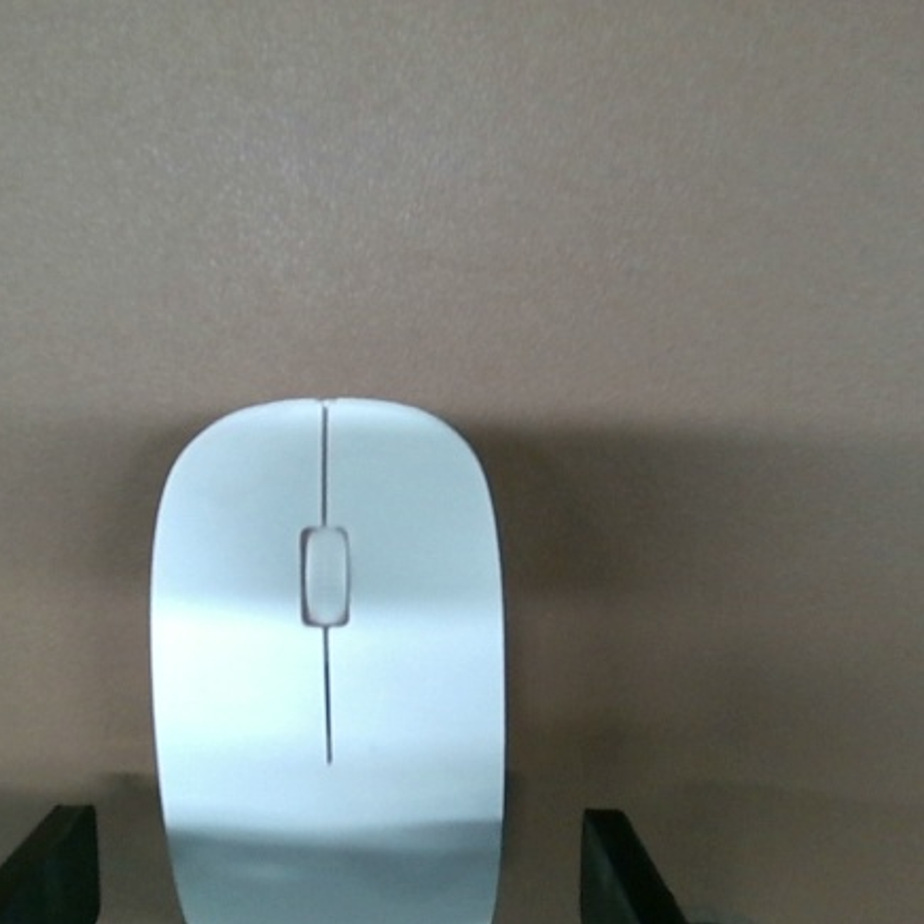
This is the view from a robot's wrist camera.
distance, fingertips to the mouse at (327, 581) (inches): 2.4
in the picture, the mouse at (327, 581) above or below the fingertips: above
